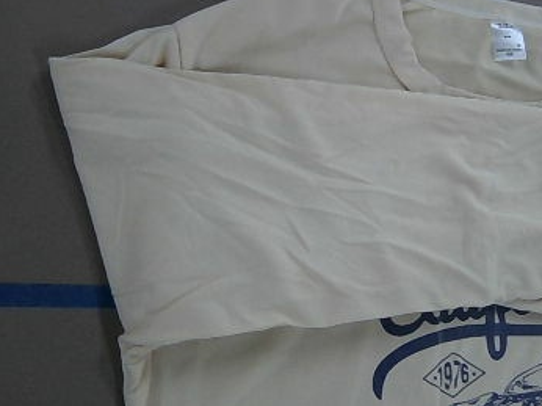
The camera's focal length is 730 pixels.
Question: What is the distance between the camera and the point at x=68, y=400?
[1] 186 millimeters [2] 106 millimeters [3] 60 millimeters [4] 325 millimeters
Answer: 4

Question: What's the camera's distance to the point at x=204, y=72?
[1] 364 millimeters [2] 201 millimeters
Answer: 1

Question: What's the z-distance of the point at x=492, y=174 from the camera?
[1] 879 millimeters [2] 407 millimeters
Answer: 2

Question: The point at x=492, y=174 and the point at x=68, y=400: distance?
[1] 393 millimeters [2] 622 millimeters [3] 985 millimeters [4] 248 millimeters
Answer: 4

Question: How much distance separates the camera from the point at x=368, y=218?
[1] 588 millimeters [2] 376 millimeters [3] 918 millimeters [4] 1435 millimeters
Answer: 2

Question: How much distance separates the camera from the point at x=455, y=68?
[1] 1323 millimeters [2] 415 millimeters [3] 2362 millimeters [4] 741 millimeters
Answer: 2

Question: How far is the point at x=249, y=77 from me, looking through this camera?
[1] 372 millimeters [2] 793 millimeters
Answer: 1

Question: Taking depth into account, what's the distance between the point at x=204, y=72 and the point at x=249, y=77?
[1] 24 millimeters [2] 46 millimeters
Answer: 1

